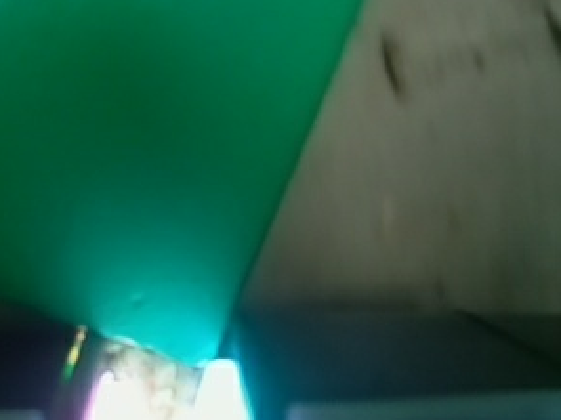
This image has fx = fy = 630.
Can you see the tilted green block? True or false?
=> true
